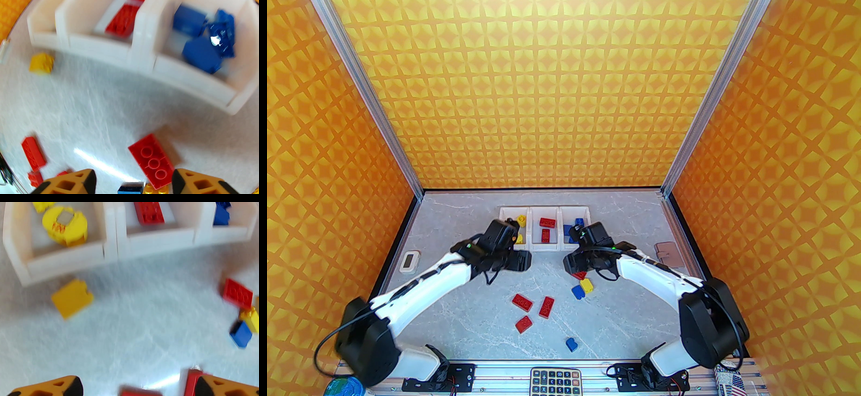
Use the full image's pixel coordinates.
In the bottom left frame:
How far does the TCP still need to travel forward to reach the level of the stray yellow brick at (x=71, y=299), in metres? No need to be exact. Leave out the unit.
0.11

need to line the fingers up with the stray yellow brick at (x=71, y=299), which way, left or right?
left

